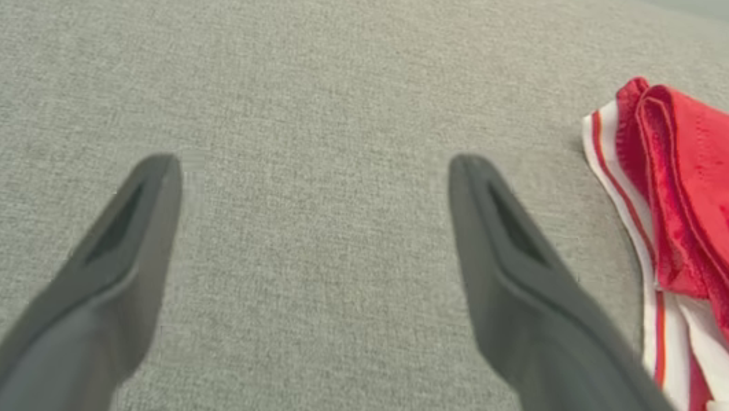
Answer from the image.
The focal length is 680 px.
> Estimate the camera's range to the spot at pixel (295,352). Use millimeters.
I'd estimate 212 millimeters.
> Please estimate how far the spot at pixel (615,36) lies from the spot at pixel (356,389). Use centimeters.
Somewhere around 32.7 centimeters.
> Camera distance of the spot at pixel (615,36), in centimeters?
About 44.0 centimeters.
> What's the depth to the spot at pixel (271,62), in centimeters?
About 30.7 centimeters.
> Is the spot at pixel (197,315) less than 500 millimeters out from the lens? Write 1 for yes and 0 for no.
1
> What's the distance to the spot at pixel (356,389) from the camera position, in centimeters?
Roughly 21.1 centimeters.
